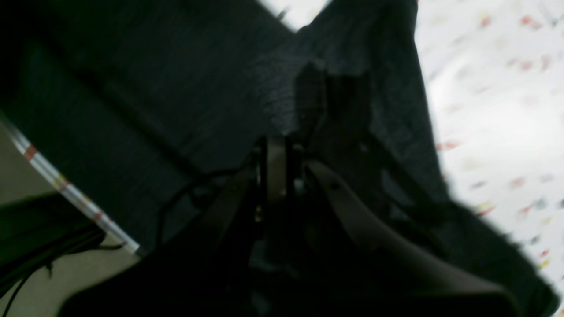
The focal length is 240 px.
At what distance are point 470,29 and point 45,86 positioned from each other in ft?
1.063

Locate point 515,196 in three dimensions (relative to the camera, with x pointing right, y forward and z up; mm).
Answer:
(182, 186, -29)

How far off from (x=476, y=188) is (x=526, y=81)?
8.6cm

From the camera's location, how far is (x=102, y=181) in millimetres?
194

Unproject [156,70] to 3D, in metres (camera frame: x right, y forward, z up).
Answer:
(-0.097, 0.184, 0.067)

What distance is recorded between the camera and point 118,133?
190mm

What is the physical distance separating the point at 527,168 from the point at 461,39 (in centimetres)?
10.9

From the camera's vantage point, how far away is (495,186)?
18.6 cm

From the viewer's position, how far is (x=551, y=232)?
0.621ft

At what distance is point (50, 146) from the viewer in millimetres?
191

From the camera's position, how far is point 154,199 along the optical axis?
0.183 metres

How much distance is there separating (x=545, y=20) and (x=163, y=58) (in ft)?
0.951

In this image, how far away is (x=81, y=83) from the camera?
0.187m

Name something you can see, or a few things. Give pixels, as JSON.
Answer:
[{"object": "T-shirt", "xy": [352, 53]}]

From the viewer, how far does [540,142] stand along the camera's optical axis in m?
0.177
